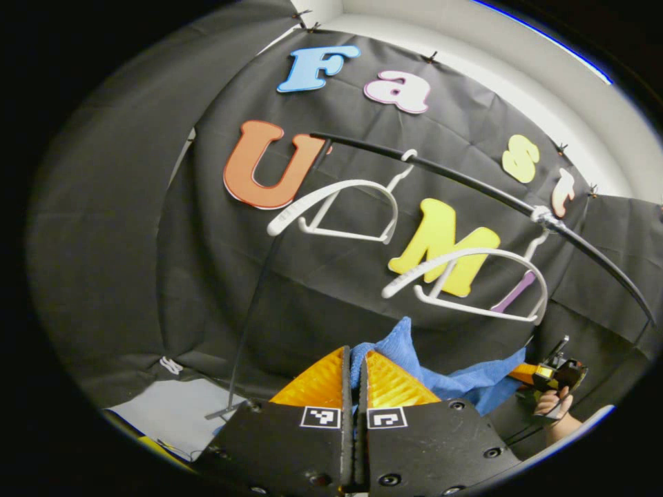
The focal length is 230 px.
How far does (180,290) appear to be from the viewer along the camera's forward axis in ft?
2.224

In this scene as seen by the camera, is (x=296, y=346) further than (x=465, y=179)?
Yes

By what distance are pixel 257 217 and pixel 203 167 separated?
256 millimetres

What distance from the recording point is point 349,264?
0.624 metres

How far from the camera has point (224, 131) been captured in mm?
507

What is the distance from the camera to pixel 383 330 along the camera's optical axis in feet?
2.276

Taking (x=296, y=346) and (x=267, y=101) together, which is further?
(x=296, y=346)

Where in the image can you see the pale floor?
[172, 414]

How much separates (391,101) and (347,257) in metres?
0.552

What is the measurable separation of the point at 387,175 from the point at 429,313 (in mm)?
529

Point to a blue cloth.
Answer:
(450, 381)

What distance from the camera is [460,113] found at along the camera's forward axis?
500 millimetres

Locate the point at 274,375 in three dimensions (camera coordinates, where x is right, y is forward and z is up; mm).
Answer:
(-273, 813, -634)

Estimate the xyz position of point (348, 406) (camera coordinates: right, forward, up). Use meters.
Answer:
(0.005, 0.071, -0.076)

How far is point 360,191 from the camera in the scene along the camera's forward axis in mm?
569

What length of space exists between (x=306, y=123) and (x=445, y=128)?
16.38 inches

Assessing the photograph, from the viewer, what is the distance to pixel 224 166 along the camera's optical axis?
0.543 meters

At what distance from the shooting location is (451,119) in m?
0.507

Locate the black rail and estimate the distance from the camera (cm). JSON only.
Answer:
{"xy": [469, 181], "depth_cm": 23.7}

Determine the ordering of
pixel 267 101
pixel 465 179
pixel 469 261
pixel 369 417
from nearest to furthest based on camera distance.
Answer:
pixel 369 417 < pixel 465 179 < pixel 267 101 < pixel 469 261
